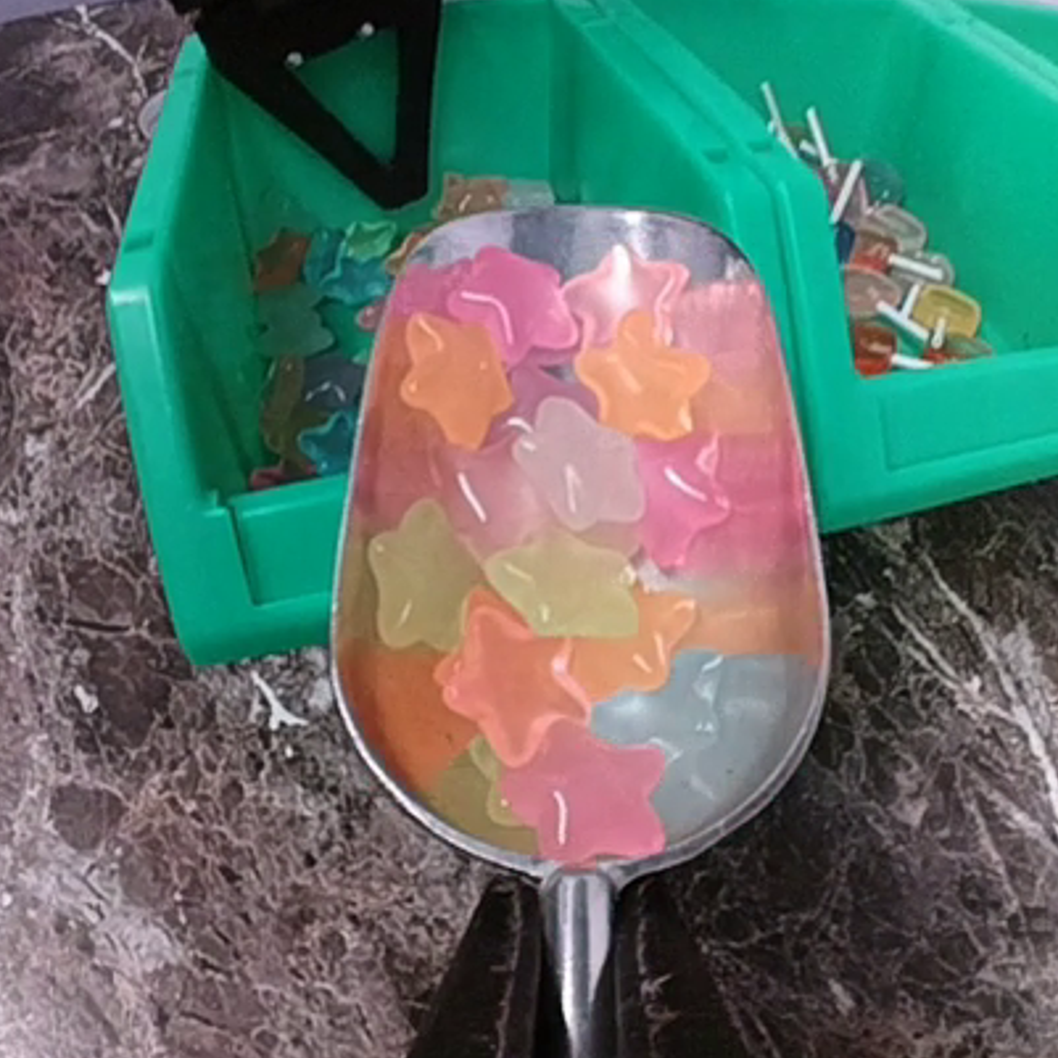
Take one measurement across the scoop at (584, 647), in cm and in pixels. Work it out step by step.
True size ≈ 5.6 cm
Edges: (336, 647), (827, 647)
Size in the image = 827 - 336 = 491 px
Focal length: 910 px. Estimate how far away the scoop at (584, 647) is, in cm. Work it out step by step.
Distance from the camera = focal length × true size / size in the image = 910 × 5.6 / 491 = 10.4 cm
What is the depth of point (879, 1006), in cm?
16.5
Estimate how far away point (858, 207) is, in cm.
28.3
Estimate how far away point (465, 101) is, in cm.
26.5
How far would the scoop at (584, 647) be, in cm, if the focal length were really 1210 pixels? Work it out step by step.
Distance from the camera = focal length × true size / size in the image = 1210 × 5.6 / 491 = 13.8 cm
